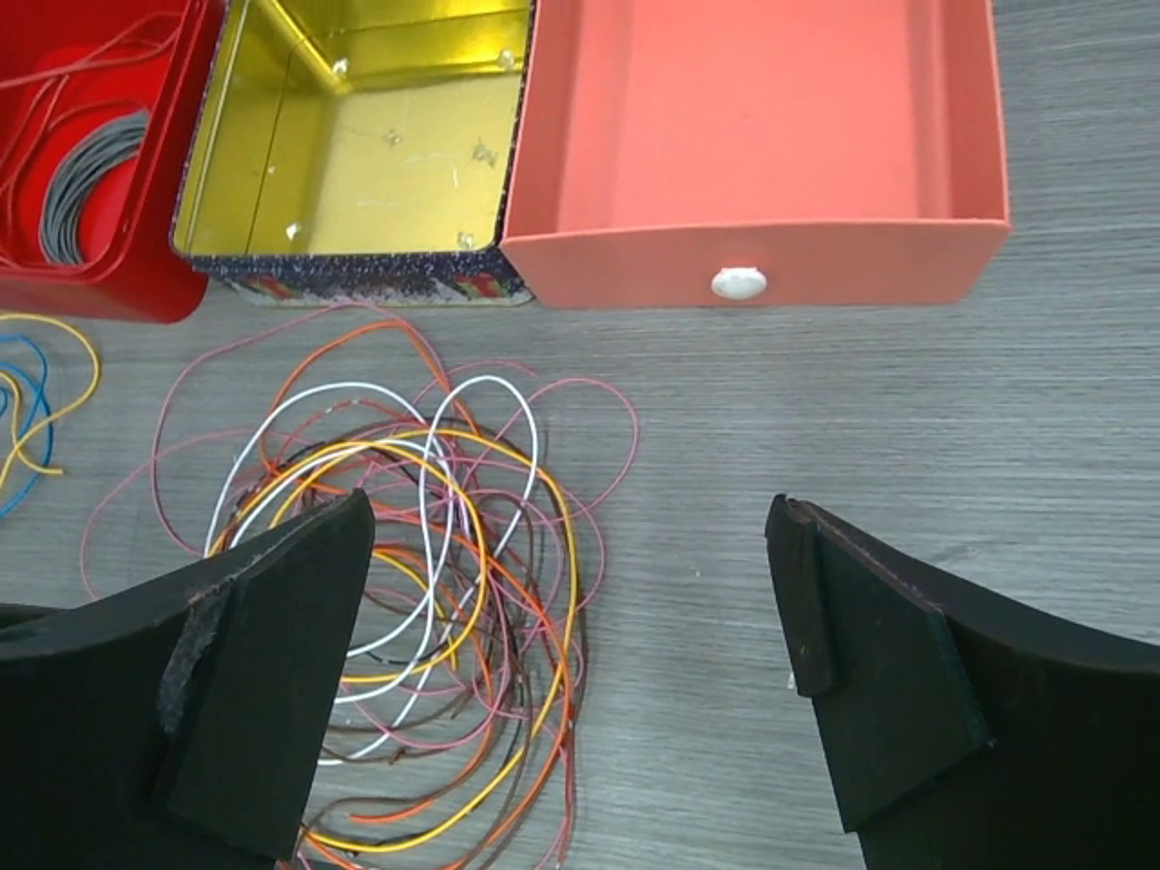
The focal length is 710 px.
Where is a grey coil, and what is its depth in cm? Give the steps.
Position in the image: (80, 182)
Opposite edges: (47, 257), (118, 118)
Size in the image = sqrt((118 - 47)^2 + (257 - 118)^2) = 156 px
Actual size: about 9.4 cm
Distance from the camera = focal length * actual size / size in the image = 710 * 9.4 / 156 = 42.8 cm
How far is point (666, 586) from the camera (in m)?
0.296
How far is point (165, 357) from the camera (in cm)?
38.4
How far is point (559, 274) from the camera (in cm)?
30.1
